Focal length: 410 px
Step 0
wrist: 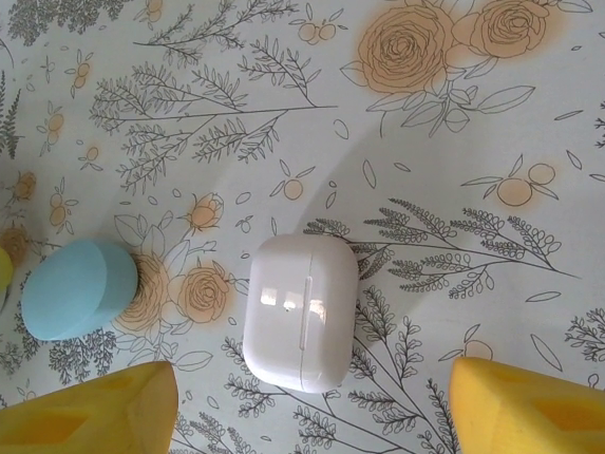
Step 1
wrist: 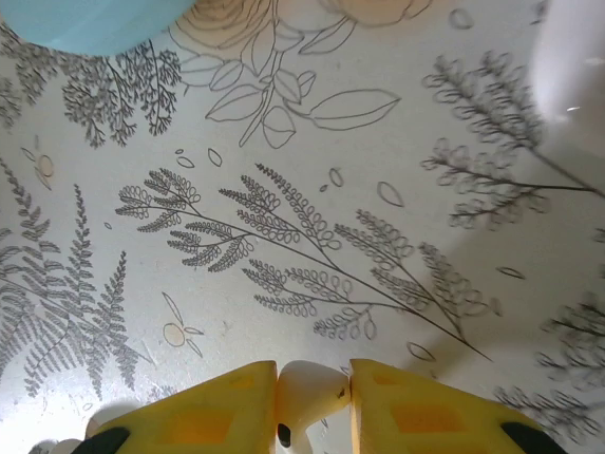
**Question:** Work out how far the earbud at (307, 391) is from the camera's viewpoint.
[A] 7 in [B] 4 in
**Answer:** [B]

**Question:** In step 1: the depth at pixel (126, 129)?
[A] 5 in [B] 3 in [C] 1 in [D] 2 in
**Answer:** [A]

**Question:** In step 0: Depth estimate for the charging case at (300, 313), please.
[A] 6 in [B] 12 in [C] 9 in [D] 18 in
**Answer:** [A]

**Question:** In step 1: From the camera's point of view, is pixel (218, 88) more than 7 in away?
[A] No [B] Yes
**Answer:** [A]

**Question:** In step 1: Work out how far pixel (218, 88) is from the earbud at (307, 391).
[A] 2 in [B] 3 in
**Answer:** [B]

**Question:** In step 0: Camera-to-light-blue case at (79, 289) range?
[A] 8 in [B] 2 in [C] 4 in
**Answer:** [A]

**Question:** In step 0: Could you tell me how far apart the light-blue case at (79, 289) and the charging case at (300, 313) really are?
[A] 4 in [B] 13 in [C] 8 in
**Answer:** [A]

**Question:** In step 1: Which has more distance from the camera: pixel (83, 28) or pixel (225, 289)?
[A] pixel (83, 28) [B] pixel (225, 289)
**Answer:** [B]

